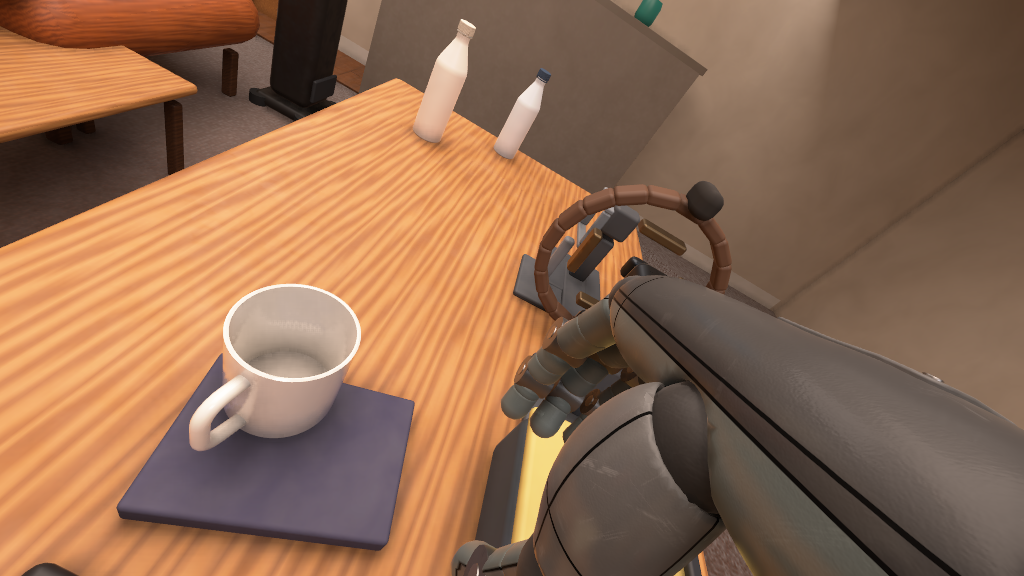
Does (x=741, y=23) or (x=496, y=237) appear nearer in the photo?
(x=496, y=237)

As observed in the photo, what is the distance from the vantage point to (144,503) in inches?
10.22

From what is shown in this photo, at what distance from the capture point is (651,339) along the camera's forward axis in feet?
0.337

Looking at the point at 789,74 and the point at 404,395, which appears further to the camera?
the point at 789,74

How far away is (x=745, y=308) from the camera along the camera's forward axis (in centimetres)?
9.4

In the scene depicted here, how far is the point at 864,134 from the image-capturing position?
2777mm

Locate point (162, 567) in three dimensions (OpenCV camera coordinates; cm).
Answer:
(-23.1, 18.5, 25.9)

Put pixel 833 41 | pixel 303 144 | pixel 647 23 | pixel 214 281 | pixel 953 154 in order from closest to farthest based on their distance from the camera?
pixel 214 281
pixel 303 144
pixel 647 23
pixel 833 41
pixel 953 154

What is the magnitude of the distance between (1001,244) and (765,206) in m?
1.295

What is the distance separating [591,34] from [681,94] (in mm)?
617

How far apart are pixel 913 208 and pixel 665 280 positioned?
4247mm

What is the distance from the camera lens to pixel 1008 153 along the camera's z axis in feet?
8.623

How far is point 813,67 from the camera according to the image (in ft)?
8.516

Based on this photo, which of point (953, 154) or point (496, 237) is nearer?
point (496, 237)

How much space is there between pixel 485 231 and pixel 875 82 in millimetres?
3327

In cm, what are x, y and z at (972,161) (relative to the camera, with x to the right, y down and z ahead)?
(326.3, -89.6, 277.3)

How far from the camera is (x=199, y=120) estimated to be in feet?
5.743

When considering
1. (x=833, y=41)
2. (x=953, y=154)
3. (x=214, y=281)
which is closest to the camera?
(x=214, y=281)

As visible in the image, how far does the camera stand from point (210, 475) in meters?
0.285

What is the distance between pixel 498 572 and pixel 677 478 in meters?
0.074

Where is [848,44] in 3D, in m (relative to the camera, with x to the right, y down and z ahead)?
(2.148, -1.554, 2.498)

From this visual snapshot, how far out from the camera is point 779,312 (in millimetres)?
3691

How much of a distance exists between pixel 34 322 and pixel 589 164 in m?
2.572
